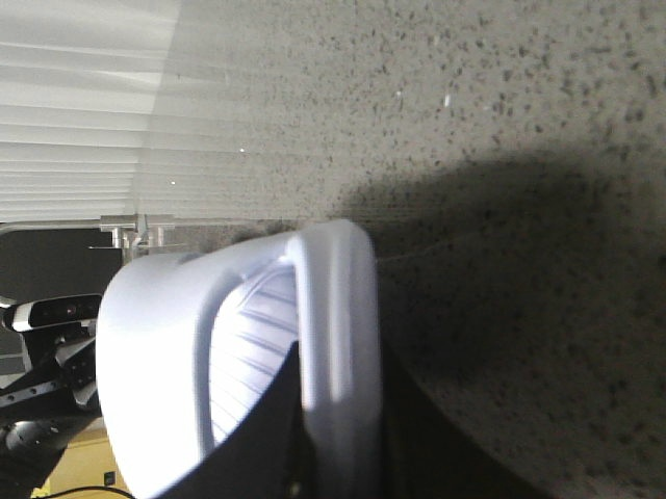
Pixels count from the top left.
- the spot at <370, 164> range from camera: 20 cm.
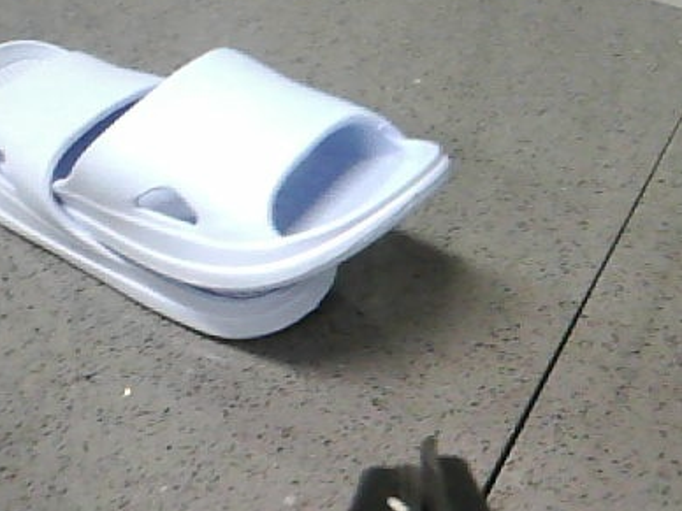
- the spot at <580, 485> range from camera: 33 cm.
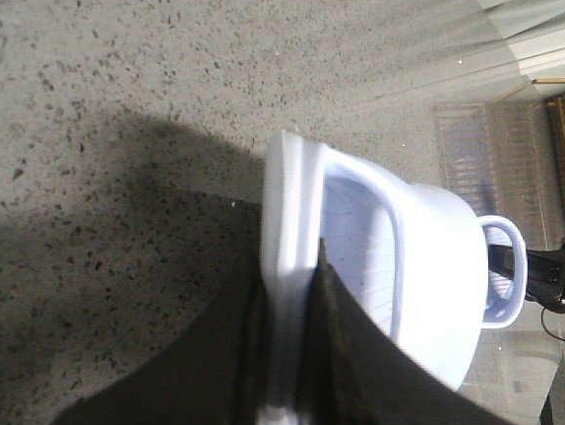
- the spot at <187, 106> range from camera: 19 cm.
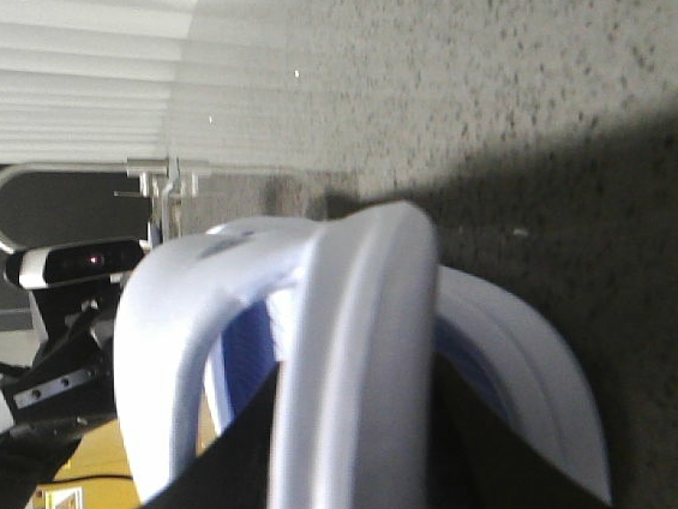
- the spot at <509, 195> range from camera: 16 cm.
